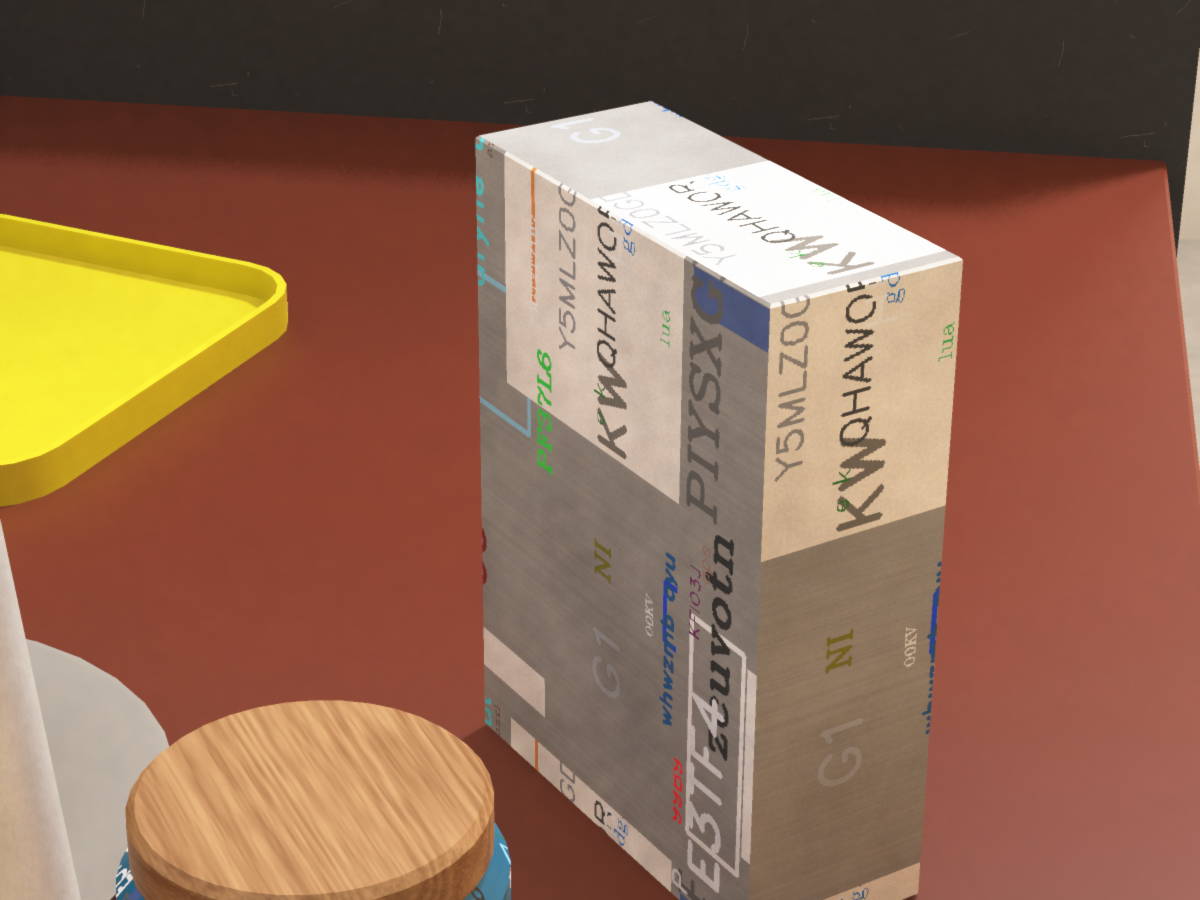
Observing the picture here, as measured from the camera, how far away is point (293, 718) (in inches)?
23.20

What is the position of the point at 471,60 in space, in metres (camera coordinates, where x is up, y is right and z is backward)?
(0.199, -0.066, -1.346)

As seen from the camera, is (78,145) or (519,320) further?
(78,145)

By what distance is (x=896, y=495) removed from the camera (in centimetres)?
69.2

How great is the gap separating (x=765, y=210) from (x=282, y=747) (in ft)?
0.692

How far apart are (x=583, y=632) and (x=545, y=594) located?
0.071ft

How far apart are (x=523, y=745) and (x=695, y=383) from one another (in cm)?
18.3

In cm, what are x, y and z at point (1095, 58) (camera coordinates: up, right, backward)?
(19.2, 24.3, -129.6)

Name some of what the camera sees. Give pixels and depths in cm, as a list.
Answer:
- box (712, 502): 68.8 cm

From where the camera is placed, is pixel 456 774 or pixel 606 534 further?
pixel 606 534

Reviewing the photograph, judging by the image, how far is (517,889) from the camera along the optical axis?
2.497 ft

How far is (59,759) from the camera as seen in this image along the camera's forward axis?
80.2cm

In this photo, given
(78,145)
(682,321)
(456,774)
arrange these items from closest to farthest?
(456,774) → (682,321) → (78,145)

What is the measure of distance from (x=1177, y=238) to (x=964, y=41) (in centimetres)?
14.9

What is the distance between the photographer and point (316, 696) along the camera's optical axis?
0.855 meters

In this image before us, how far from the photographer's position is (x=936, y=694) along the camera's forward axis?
0.859m

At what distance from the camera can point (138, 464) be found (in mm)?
1005

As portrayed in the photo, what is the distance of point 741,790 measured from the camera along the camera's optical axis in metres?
0.710
